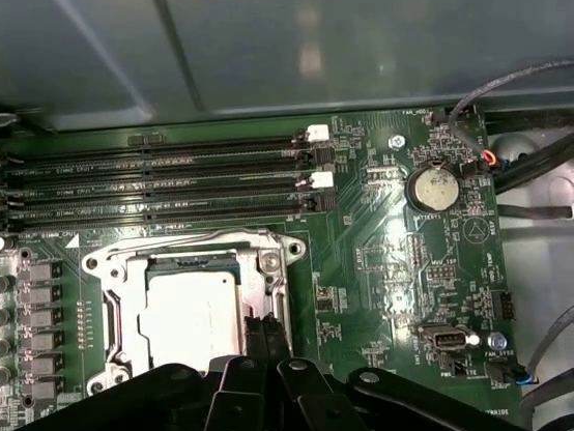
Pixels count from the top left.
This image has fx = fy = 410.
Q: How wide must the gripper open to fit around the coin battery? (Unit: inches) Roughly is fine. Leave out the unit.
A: 1
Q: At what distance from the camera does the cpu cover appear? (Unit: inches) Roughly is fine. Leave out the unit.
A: 7
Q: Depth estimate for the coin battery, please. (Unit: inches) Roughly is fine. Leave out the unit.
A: 7
